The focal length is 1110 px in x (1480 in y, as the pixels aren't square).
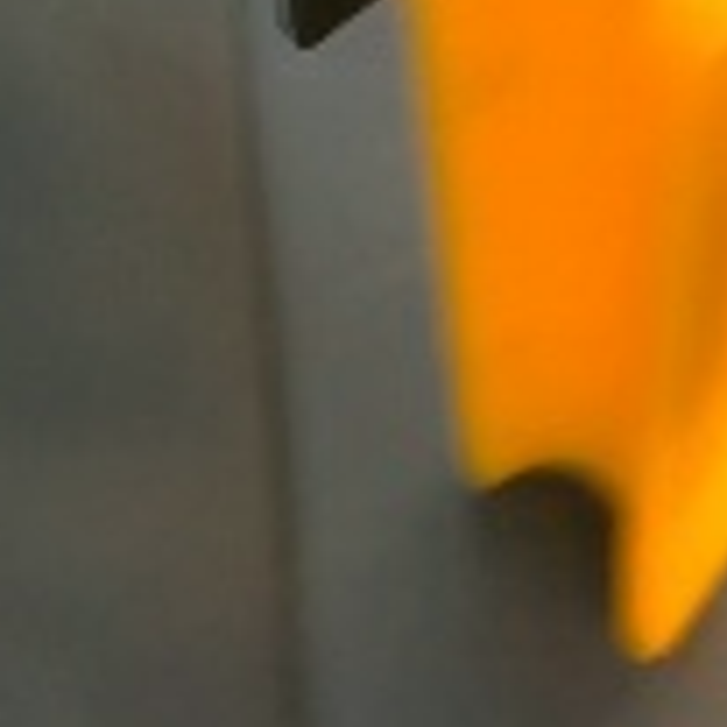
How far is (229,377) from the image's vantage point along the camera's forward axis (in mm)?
207

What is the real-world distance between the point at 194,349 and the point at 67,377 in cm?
2.8

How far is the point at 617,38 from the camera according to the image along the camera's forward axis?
137 mm

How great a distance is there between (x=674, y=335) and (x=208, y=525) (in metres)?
0.09

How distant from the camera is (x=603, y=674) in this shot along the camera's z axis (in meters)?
0.18

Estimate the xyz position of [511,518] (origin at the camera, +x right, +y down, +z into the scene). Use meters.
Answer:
(0.027, 0.021, 0.201)

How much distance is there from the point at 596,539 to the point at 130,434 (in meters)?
0.08

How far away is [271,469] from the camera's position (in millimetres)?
204

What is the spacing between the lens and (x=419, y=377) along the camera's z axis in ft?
0.72

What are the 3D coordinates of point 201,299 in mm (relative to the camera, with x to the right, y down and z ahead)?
(-30, -9, 211)

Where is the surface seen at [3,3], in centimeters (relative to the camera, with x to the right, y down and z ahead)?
(-6.5, -4.9, 21.1)

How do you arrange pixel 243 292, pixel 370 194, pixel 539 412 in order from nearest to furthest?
pixel 539 412
pixel 243 292
pixel 370 194

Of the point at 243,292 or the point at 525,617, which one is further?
the point at 243,292

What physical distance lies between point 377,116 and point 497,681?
0.11 m

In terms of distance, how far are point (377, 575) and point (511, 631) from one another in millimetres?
26

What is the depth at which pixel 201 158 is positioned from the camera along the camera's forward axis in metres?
0.23

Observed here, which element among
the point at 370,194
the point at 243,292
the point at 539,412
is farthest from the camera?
the point at 370,194

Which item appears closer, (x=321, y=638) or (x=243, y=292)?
(x=321, y=638)

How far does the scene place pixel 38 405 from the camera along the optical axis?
0.17m

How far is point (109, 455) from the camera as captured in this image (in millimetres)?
180

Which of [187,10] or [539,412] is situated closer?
[539,412]

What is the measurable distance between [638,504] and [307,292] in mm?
96

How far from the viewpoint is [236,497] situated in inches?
7.65
